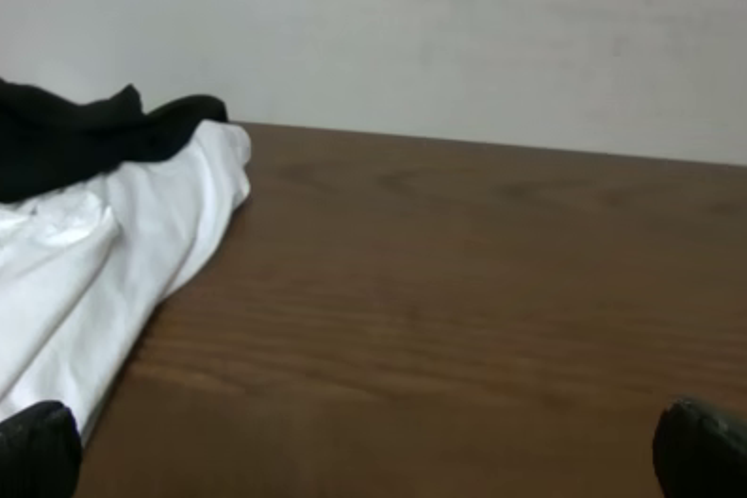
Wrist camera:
For alignment with the white shirt at (10, 310), is a rightward move of the end effector required?
A: No
B: Yes
Answer: A
Please estimate how far the white shirt at (10, 310) lies ahead of the gripper tips along its pointing axis.
A: 17 cm
B: 6 cm
C: 10 cm
D: 28 cm
Answer: A
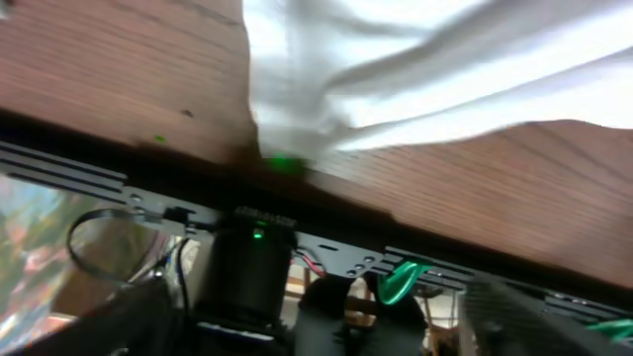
For alignment with the black rail at (99, 173), is a rightward move of the end effector required?
A: No
B: Yes
Answer: A
Please estimate how far the black rail at (99, 173) lies ahead of the gripper tips along its pointing axis.
A: 25 cm
B: 14 cm
Answer: B
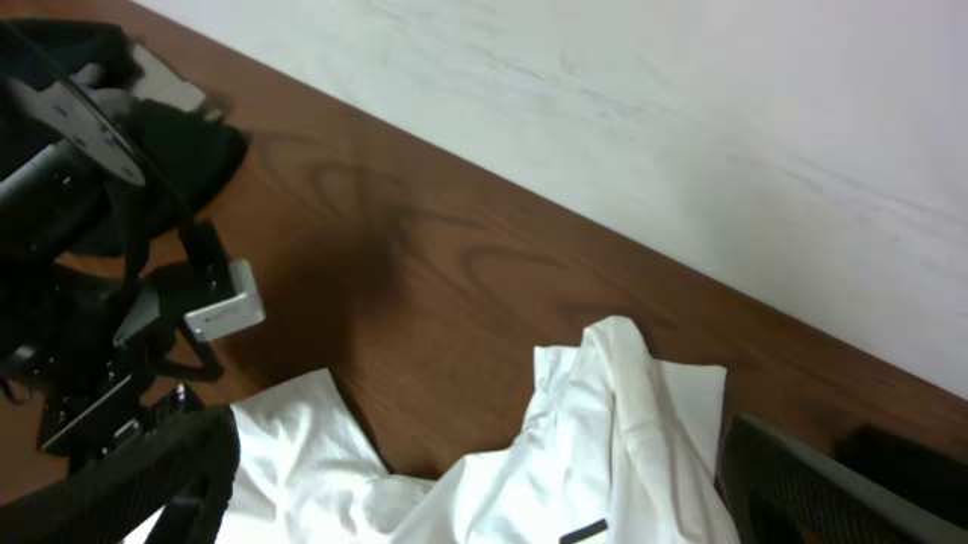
For alignment with the shirt at (620, 395), is a rightward move of the end effector required?
A: Yes
B: No
Answer: A
Please estimate how far the shirt at (620, 395) lies ahead of the gripper tips along its pointing axis.
A: 22 cm
B: 15 cm
Answer: A
